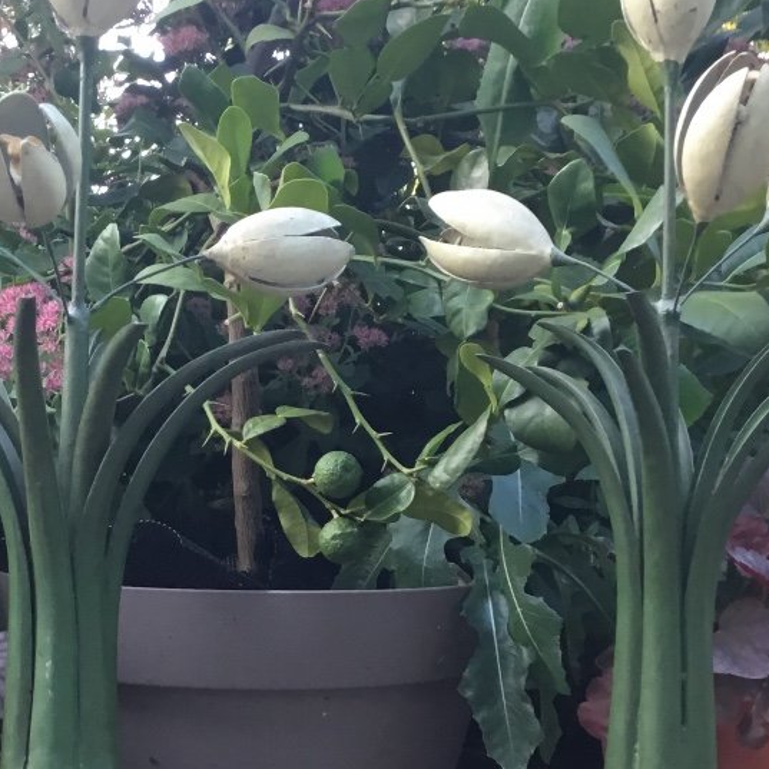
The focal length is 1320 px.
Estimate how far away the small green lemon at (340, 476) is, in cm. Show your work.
Opposite edges: (311, 476), (363, 476)
Actual span ≈ 4.9 cm
Span in pixels = 363 - 311 = 52 px
Distance from the camera = focal length · actual span / span in pixels = 1320 · 4.9 / 52 = 124.4 cm
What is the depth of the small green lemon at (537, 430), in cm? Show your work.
Opposite edges: (514, 406), (568, 455)
Actual span ≈ 6.4 cm
Span in pixels = √((568 - 514)² + (455 - 406)²) = 73 px
Distance from the camera = focal length · actual span / span in pixels = 1320 · 6.4 / 73 = 115.7 cm
